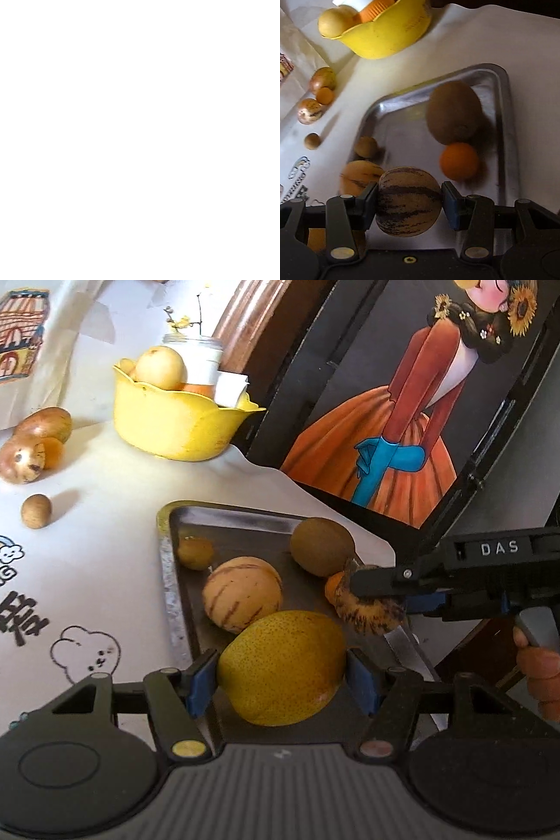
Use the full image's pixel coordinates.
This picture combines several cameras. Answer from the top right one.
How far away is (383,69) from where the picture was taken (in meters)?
0.379

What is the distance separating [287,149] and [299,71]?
0.164 meters

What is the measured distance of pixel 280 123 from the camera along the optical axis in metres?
0.425

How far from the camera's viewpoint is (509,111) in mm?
190

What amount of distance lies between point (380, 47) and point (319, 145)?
0.629 ft

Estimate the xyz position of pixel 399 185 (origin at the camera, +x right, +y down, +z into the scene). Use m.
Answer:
(-0.011, 0.025, 0.122)

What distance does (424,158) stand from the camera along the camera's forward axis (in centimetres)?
23.8

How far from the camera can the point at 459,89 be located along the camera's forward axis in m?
0.193

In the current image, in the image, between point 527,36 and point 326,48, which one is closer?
point 527,36

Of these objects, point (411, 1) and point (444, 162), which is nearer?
point (444, 162)

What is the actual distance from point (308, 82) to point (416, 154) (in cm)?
32.9

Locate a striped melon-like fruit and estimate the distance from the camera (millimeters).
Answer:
[409,201], 120 millimeters

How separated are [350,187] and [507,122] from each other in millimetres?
153

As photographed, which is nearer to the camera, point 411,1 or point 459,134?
point 459,134

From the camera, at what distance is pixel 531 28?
26.7 centimetres

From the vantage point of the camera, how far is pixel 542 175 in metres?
0.172

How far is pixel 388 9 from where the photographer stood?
11.28 inches

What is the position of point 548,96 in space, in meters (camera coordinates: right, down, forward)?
(0.132, -0.044, 0.206)
